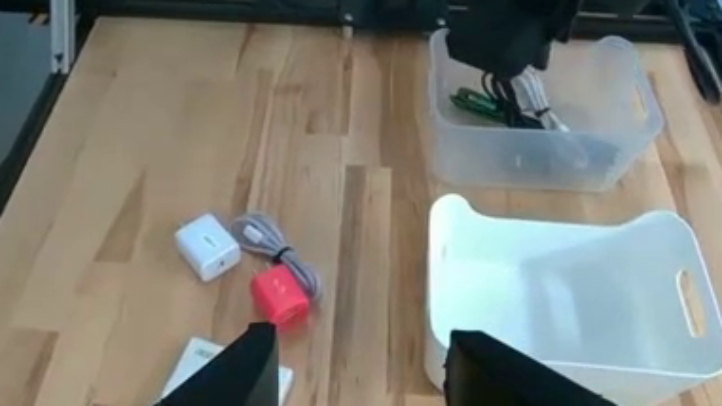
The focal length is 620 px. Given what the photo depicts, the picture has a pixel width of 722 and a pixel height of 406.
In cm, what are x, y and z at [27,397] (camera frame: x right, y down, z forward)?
(-25.0, 14.5, 43.0)

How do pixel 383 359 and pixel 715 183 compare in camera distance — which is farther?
pixel 715 183

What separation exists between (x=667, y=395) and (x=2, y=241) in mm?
544

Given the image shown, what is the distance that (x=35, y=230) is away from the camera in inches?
20.76

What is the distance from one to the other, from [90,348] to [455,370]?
0.437 metres

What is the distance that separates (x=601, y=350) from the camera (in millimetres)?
488

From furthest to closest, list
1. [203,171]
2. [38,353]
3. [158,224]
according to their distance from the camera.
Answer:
[203,171] → [158,224] → [38,353]

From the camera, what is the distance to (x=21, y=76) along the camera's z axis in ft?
6.314

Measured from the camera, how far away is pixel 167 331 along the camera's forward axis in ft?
1.557

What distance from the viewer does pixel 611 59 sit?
25.41 inches

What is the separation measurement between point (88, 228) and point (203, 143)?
0.143 meters

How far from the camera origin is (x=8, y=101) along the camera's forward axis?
1.844m

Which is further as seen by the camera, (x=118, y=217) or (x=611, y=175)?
(x=611, y=175)

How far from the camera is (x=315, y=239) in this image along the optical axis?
1.783 feet

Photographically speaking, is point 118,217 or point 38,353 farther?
point 118,217

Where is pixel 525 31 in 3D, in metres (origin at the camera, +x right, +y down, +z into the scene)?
(0.115, -0.121, 0.453)

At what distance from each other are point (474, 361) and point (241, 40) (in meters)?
0.684

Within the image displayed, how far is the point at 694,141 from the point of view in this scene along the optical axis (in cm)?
65.3

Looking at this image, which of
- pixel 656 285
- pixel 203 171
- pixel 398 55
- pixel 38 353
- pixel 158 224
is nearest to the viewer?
pixel 38 353

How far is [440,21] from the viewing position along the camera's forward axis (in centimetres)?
73.7

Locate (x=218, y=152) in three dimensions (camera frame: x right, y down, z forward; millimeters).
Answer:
(-142, -49, 603)

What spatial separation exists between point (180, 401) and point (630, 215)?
579 mm

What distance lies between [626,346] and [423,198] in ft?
0.690
